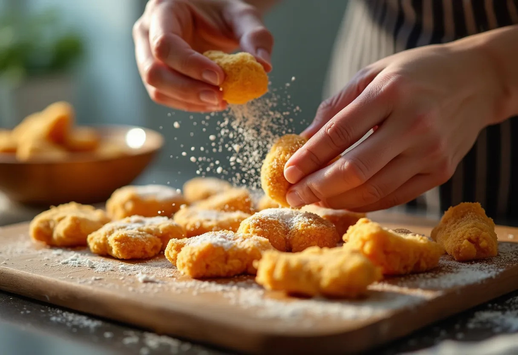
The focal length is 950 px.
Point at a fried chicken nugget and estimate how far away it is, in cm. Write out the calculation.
Position in the image: (317, 272)
Opposite edges: (258, 270), (380, 274)
Size in the image = √((380 − 258)² + (274 − 270)²) = 122 px
True size ≈ 6.5 cm
Distance = focal length × true size / size in the image = 950 × 6.5 / 122 = 50.6 cm
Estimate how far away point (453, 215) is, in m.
0.63
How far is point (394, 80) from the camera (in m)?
0.58
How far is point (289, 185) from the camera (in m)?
0.61
